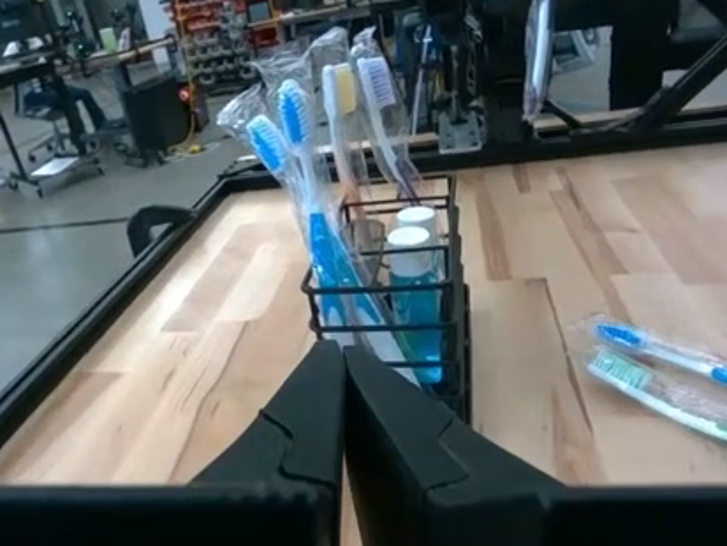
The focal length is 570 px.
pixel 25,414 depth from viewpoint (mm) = 378
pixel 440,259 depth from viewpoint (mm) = 325
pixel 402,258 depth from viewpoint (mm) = 318
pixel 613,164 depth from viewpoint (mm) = 657
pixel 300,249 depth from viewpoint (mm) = 572
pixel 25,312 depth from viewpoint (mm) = 2243
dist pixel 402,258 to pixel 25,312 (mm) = 2416
